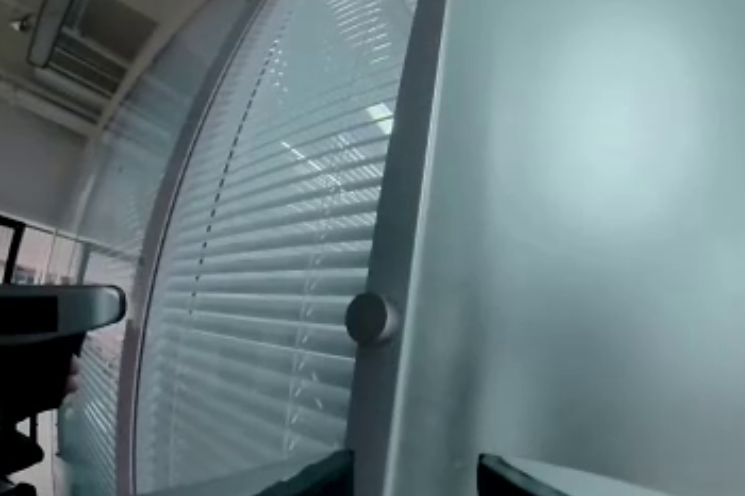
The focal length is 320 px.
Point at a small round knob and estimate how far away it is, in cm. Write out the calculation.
Pixel: (367, 318)
Opposite edges: (345, 319), (401, 319)
Span in pixels = 401 - 345 = 56 px
Physical span: about 3.3 cm
Distance = focal length * physical span / span in pixels = 320 * 3.3 / 56 = 18.9 cm
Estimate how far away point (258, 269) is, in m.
0.30
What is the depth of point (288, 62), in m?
0.37
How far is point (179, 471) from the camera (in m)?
0.30
